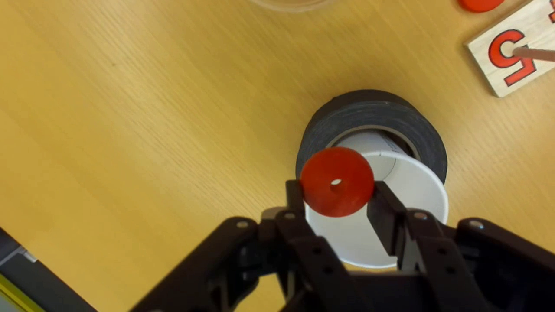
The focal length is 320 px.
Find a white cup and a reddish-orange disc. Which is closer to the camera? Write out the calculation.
White cup: at (415, 184), depth: about 24.0 cm
Reddish-orange disc: at (336, 173), depth: about 15.3 cm
Depths: 15.3 < 24.0
Closer to the camera: reddish-orange disc
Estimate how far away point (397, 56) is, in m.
0.270
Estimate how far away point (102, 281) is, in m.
0.436
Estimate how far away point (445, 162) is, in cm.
24.8
